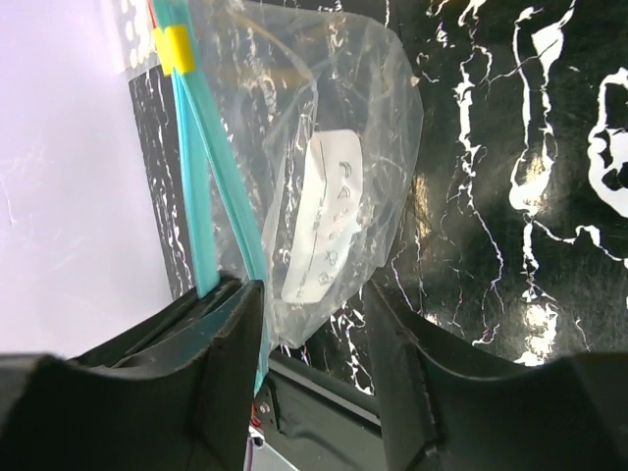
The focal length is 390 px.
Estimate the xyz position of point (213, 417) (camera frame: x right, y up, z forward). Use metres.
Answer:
(-0.022, -0.037, 0.080)

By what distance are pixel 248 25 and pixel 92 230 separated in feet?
1.70

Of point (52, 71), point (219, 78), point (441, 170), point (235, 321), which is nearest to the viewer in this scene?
point (235, 321)

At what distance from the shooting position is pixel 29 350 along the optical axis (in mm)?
654

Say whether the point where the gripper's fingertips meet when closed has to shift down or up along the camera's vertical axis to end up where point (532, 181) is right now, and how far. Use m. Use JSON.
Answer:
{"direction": "up", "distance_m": 0.051}

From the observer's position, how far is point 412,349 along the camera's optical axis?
0.270 feet

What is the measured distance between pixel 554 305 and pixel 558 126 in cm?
9.7

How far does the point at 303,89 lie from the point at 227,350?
0.29 meters

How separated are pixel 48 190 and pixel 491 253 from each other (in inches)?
28.20

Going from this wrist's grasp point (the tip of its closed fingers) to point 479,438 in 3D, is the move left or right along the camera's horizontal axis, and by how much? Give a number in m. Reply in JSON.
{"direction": "right", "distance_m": 0.025}

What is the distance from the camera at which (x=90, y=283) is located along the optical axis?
0.71m

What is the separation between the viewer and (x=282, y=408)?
0.49m

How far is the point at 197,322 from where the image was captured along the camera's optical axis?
0.10m

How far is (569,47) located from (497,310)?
14.8 cm

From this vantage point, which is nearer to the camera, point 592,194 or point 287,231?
point 592,194

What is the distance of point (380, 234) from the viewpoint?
301 millimetres

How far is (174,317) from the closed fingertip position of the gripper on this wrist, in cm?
8.4

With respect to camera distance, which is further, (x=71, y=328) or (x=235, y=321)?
(x=71, y=328)

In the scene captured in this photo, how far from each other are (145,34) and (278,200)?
0.38 metres

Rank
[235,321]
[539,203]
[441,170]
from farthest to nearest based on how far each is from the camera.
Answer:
[441,170]
[539,203]
[235,321]

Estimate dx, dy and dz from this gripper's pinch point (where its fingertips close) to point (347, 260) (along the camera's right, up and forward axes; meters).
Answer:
(0.028, 0.001, 0.185)

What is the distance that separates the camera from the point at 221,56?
0.42 meters

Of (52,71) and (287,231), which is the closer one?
(287,231)

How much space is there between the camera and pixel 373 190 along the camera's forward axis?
297mm

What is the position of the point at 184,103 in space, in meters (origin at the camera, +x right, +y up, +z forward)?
(-0.049, 0.050, 0.140)

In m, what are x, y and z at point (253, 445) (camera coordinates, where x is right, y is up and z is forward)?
(-0.098, -0.315, 0.583)

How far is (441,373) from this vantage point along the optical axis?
6.3 centimetres
